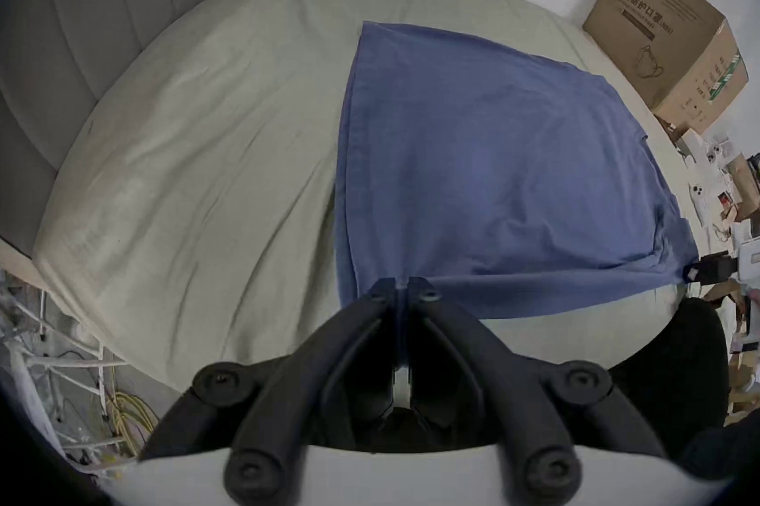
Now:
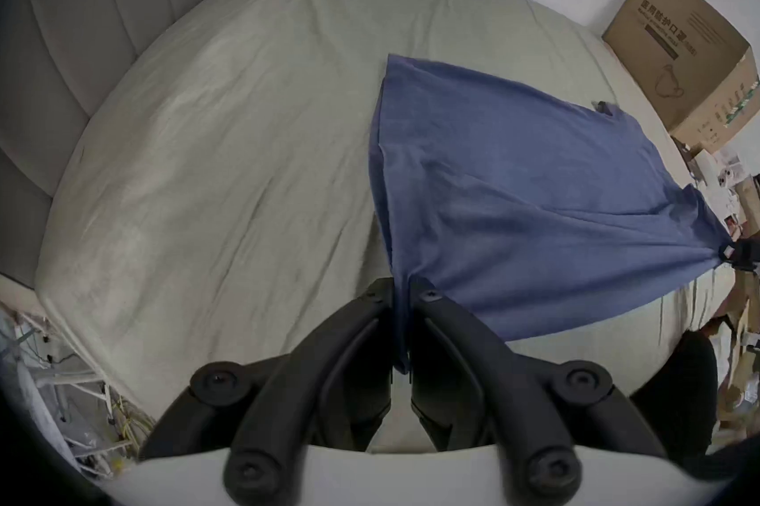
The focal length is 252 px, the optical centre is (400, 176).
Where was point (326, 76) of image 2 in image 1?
[311, 54]
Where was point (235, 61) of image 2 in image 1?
[231, 46]
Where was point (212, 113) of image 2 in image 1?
[209, 86]
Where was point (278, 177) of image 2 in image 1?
[265, 129]
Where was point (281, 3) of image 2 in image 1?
[272, 0]
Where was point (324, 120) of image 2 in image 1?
[308, 86]
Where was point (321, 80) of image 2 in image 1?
[306, 57]
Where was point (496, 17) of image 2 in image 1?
[472, 8]
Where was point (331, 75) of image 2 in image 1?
[315, 53]
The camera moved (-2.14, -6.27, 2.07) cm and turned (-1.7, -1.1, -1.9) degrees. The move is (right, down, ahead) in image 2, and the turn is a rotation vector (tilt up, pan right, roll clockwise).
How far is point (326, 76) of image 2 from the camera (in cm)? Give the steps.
In image 1: (311, 54)
Lens distortion: too large to triangulate
Estimated depth: about 30.1 cm
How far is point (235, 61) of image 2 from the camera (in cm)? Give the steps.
In image 1: (231, 46)
Lens distortion: too large to triangulate
Estimated depth: about 29.6 cm
